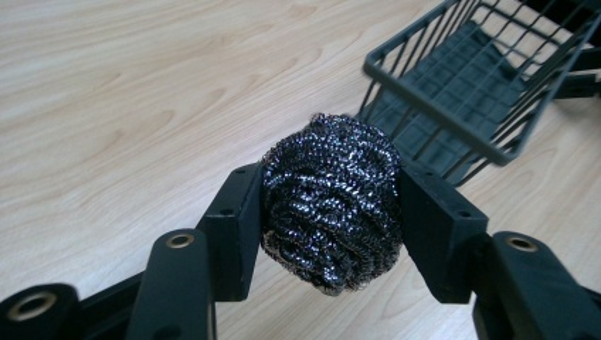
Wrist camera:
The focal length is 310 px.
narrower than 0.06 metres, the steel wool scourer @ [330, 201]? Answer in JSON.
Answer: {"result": true}
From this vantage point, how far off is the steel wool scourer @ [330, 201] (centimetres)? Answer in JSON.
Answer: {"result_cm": 8.8}
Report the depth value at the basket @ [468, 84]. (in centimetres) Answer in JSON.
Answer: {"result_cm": 29.5}
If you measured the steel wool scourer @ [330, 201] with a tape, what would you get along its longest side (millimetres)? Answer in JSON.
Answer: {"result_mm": 61}
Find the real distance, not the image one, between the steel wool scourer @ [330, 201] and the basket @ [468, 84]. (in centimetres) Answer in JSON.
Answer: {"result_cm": 27.5}
